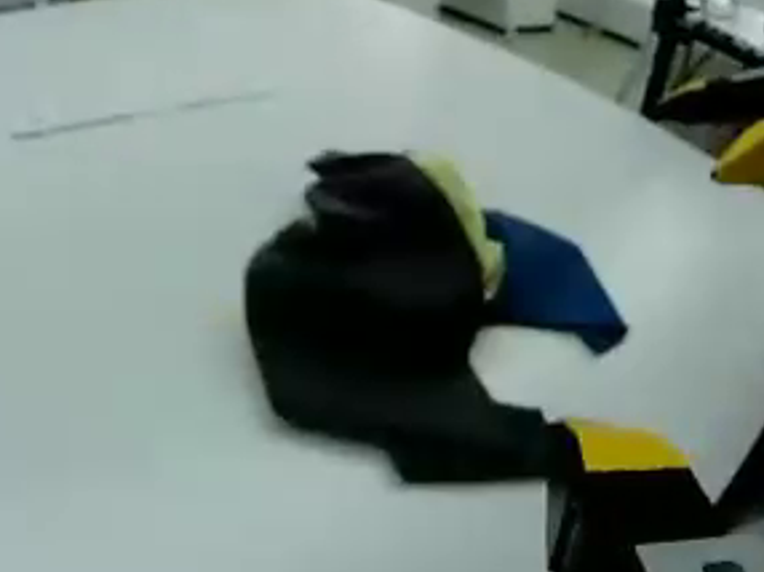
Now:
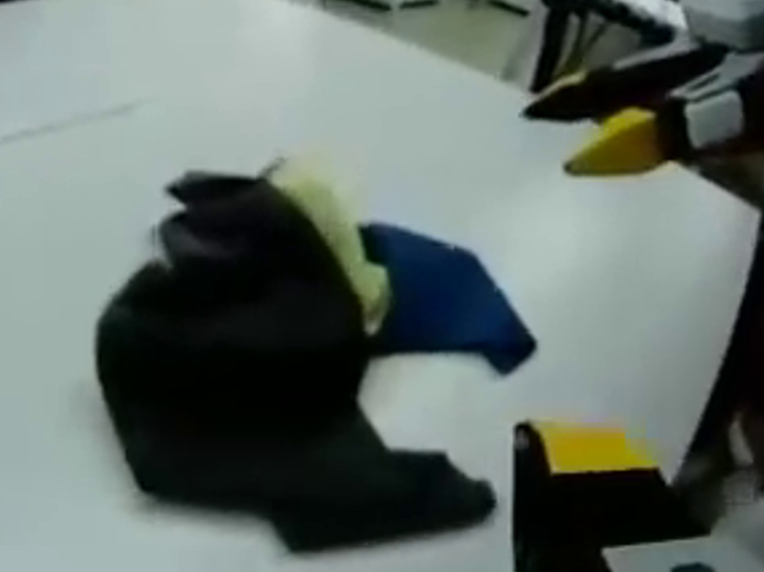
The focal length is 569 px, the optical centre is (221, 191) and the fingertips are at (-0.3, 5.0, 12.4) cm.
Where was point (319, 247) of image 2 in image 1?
[449, 215]
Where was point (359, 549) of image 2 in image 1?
[464, 487]
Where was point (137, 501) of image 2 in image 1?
[272, 426]
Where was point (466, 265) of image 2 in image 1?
[570, 255]
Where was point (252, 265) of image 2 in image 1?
[391, 227]
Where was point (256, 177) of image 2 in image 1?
[395, 154]
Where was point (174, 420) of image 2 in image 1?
[311, 358]
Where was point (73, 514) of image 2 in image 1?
[206, 438]
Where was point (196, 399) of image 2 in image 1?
[332, 340]
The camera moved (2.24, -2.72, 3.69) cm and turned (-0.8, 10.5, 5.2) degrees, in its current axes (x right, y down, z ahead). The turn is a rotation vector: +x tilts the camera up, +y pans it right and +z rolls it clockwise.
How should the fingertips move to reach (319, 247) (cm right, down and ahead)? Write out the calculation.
Same point in image 1: (449, 215)
Lens distortion: small
Corrected for the turn = (449, 215) rotated by (0.8, -10.5, -5.2) degrees = (336, 191)
Disparity in y = 191 - 247 = -56 px
Pixels from centre = 191 - 191 = 0 px
Depth = (focal length * move down - pixels from centre * move ahead) / disparity = (569 * (-2.72) - 0 * 3.69) / (-56) = (-1547.68 - 0) / (-56) = -1547.68 / (-56) = 27.6 cm
Right of the camera = (x - centre x) * depth / focal length = (319 - 221) * 27.6 / 569 = 4.8 cm
Down from the camera = (y - centre y) * depth / focal length = (247 - 191) * 27.6 / 569 = 2.7 cm
From the fingertips = (right, down, depth) - fingertips = (4.8, 2.7, 27.6) - (-0.3, 5.0, 12.4) = (5.1, -2.3, 15.2) cm
Between the fingers? no
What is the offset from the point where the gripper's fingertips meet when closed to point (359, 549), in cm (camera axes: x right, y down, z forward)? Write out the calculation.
Same point in image 1: (464, 487)
Lens distortion: too large to triangulate
Depth by eye: about 20.2 cm
Right of the camera: about 5.9 cm
Down from the camera: about 15.3 cm
From the fingertips = (right, down, depth) - fingertips = (5.9, 15.3, 20.2) - (-0.3, 5.0, 12.4) = (6.2, 10.3, 7.8) cm
Between the fingers? no
